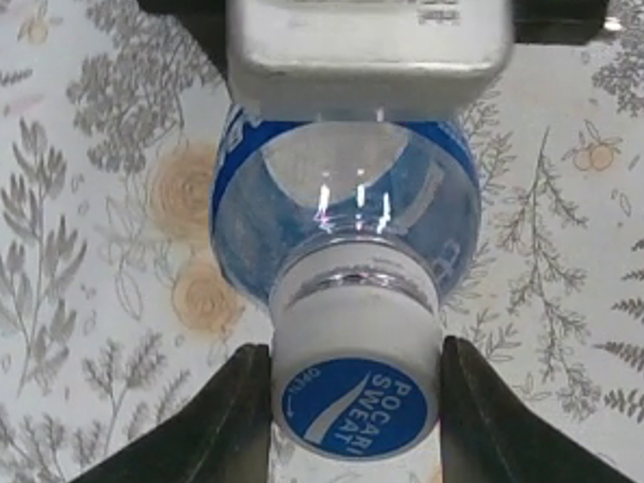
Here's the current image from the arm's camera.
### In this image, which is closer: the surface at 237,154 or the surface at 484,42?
surface at 484,42

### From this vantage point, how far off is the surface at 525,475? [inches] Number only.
3.4

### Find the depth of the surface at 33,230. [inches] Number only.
13.7

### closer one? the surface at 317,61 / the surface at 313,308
surface at 317,61

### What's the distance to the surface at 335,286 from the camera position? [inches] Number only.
5.7

